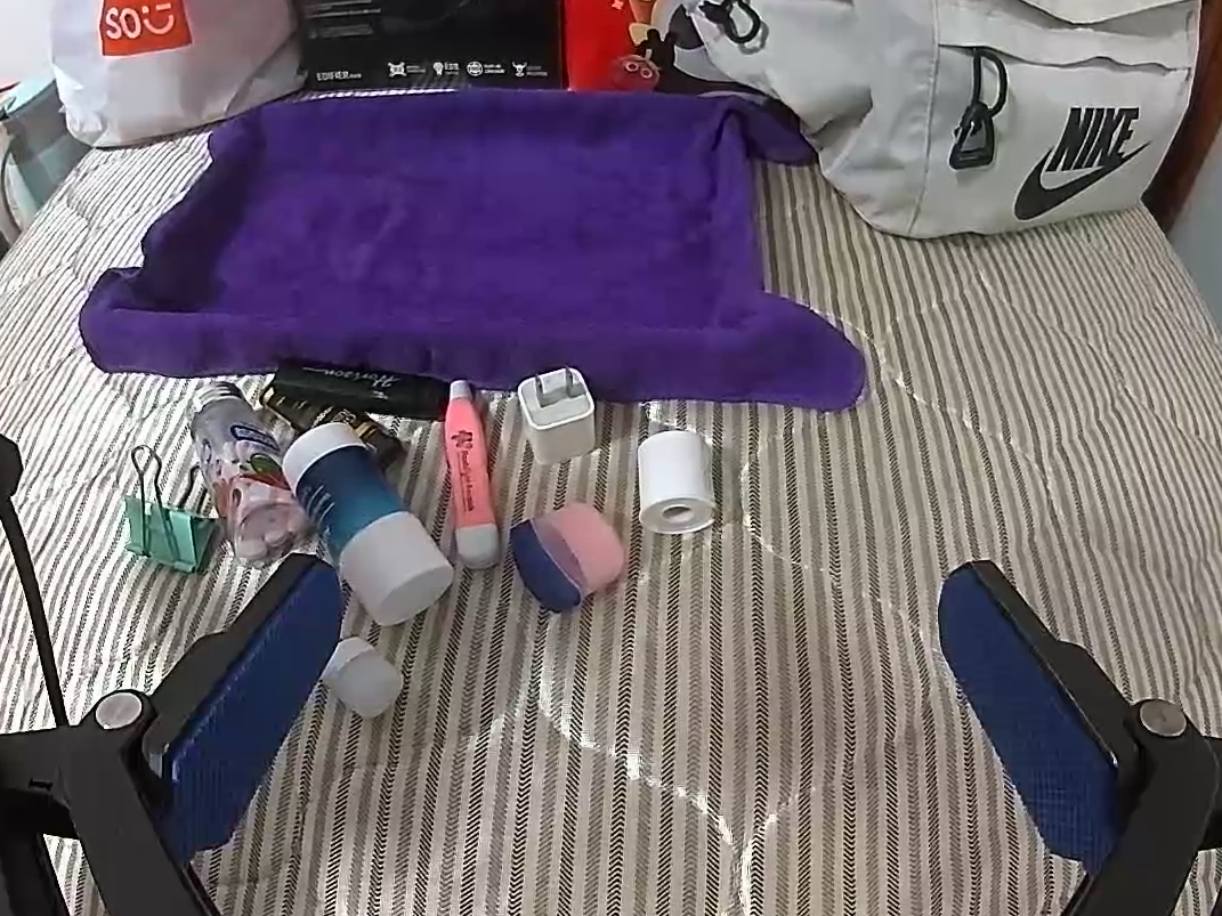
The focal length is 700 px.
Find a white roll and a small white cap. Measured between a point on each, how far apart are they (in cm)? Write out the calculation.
White roll: at (674, 461), depth ≈ 25.9 cm
Small white cap: at (357, 672), depth ≈ 20.7 cm
Gap in the image plane ≈ 12.8 cm
Depth gap = 25.9 − 20.7 = 5.2 cm
Total distance = √(gap in the image plane² + depth gap²) = √(12.8² + 5.2²) = 13.8 cm
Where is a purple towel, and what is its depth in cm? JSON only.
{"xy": [485, 235], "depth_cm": 37.1}
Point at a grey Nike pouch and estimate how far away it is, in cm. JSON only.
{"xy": [966, 75], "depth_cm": 31.1}
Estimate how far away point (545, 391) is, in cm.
27.7
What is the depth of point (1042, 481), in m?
0.28
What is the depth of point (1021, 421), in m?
0.30
